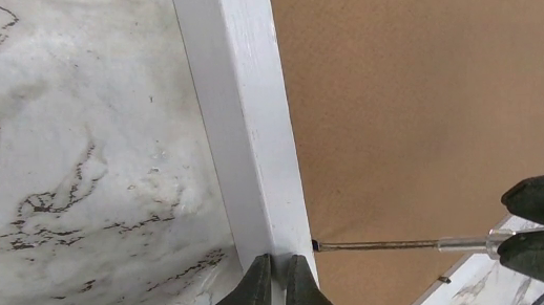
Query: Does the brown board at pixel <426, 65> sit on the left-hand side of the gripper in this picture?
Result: no
